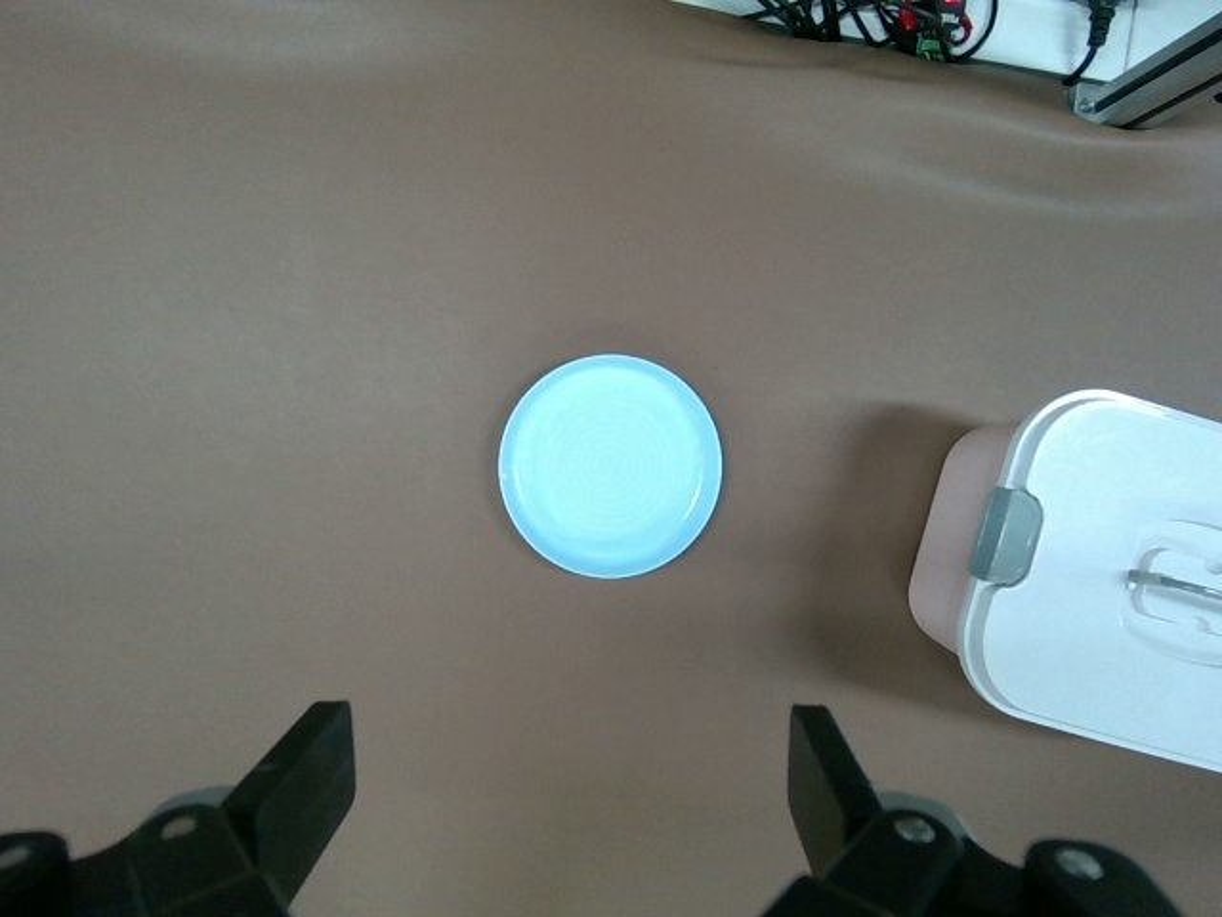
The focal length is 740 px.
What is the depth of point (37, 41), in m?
0.583
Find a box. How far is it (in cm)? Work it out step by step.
Pixel: (1098, 554)
Opposite edges: (1065, 396), (1065, 730)
Size in the image = 730 − 396 = 334 px
Real size ≈ 23.3 cm
Depth = focal length × real size ÷ size in the image = 740 × 23.3 ÷ 334 = 51.6 cm
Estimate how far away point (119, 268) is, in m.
0.595
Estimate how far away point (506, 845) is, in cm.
64.1
